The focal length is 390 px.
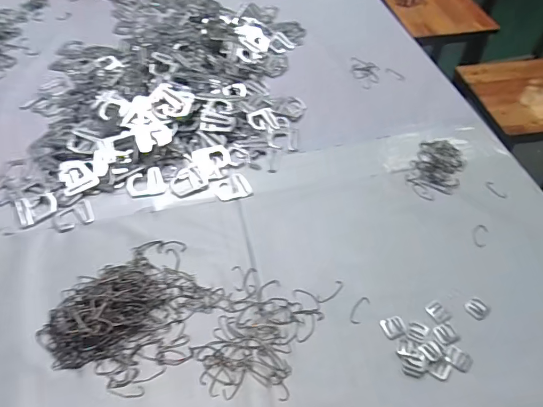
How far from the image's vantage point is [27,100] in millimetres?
738

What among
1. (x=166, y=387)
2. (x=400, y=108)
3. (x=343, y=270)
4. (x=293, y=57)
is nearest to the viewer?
(x=166, y=387)

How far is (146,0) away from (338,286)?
2.795 ft

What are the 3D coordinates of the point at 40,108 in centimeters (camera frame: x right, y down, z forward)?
(-41.2, -17.0, 72.0)

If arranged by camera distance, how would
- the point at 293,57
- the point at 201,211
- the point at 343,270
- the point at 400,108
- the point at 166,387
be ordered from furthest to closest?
1. the point at 293,57
2. the point at 400,108
3. the point at 201,211
4. the point at 343,270
5. the point at 166,387

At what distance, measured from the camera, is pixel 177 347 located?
45.5 centimetres

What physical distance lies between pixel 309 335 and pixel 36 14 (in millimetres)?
968

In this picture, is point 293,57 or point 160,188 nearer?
point 160,188

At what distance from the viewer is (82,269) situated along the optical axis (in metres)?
0.518

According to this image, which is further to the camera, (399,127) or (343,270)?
(399,127)

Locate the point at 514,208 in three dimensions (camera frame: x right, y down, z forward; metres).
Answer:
(0.356, 0.007, 0.560)

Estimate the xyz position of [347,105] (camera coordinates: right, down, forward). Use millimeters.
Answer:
(139, -178, 706)

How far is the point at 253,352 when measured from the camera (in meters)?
0.446

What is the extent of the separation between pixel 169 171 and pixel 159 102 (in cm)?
12.6

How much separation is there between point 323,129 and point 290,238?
0.745 feet

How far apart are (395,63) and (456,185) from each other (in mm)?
334

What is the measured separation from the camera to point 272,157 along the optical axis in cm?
63.5

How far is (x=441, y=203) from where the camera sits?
1.866 ft

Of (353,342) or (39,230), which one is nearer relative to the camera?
(353,342)

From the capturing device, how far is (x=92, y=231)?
557mm

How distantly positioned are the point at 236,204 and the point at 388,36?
1.843 feet

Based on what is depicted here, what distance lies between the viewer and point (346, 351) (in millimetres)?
449

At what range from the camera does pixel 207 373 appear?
1.432ft
